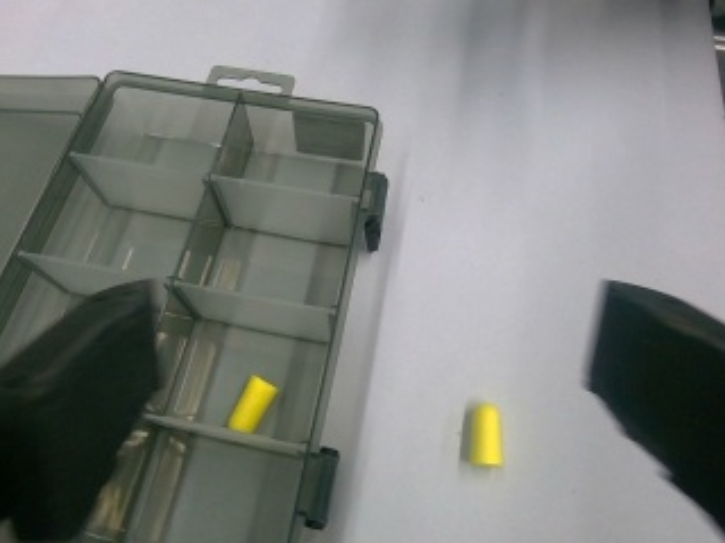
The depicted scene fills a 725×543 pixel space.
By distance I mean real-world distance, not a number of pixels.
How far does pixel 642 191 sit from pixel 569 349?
0.323 ft

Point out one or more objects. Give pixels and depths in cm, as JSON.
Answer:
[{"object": "compartment box", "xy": [225, 261], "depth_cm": 23.1}, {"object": "table", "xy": [551, 170], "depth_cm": 26.2}]

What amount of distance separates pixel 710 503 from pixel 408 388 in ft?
0.483

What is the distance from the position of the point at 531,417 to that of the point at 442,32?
0.224 meters

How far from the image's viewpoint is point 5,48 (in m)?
0.279

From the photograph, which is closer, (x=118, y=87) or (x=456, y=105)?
(x=118, y=87)

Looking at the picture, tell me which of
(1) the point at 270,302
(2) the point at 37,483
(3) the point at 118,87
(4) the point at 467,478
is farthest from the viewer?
(3) the point at 118,87

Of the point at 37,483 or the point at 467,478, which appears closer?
the point at 37,483

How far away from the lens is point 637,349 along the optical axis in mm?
81

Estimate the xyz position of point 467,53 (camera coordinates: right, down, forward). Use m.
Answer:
(0.061, -0.128, 0.293)

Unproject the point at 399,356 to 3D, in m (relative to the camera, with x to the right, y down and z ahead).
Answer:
(0.016, 0.038, 0.219)

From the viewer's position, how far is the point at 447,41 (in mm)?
296

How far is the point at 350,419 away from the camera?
0.207 meters

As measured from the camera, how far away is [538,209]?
253mm

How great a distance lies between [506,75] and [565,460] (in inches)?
8.13

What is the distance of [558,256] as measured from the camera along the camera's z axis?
0.796 feet

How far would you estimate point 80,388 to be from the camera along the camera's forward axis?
0.209 ft

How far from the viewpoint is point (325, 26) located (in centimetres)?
29.7
